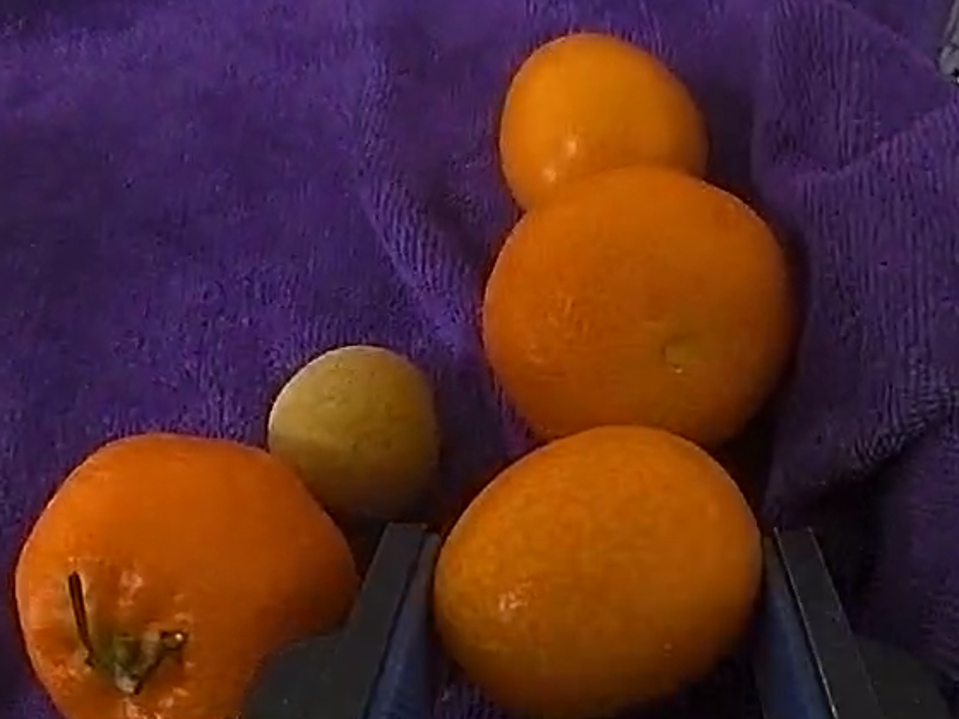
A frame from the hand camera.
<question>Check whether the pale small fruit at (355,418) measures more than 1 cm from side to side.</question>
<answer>yes</answer>
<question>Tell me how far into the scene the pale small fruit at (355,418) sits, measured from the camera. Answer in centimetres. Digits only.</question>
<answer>13.3</answer>
